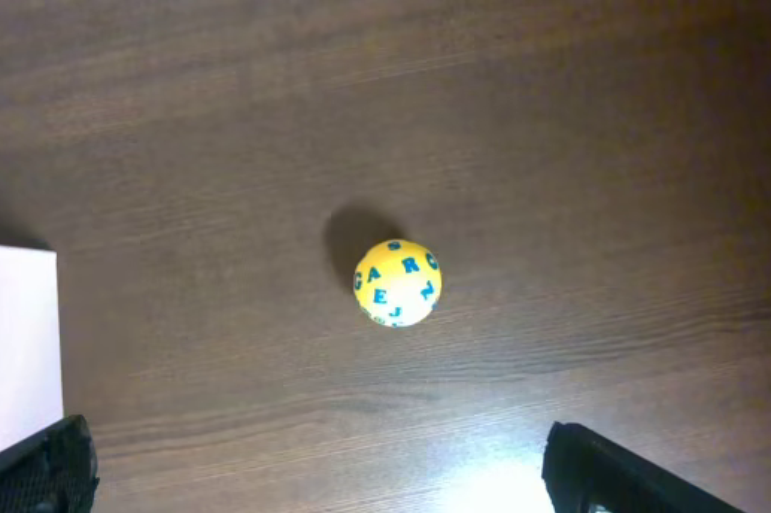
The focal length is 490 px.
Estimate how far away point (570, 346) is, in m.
0.41
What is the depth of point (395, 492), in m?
0.40
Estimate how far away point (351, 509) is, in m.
0.40
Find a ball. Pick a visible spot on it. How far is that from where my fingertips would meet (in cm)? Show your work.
Where the fingertips would meet: pixel (325, 444), depth ≈ 9.5 cm
Ball: pixel (398, 282), depth ≈ 34.2 cm
Ahead = object depth - fingertip depth = 34.2 - 9.5 = 24.7 cm
Right of the fingertips ≈ 5.1 cm
Down from the fingertips ≈ -2.4 cm
Straight-line distance = √(ahead² + right² + down²) = √(24.7² + 5.1² + (-2.4)²) = 25.3 cm
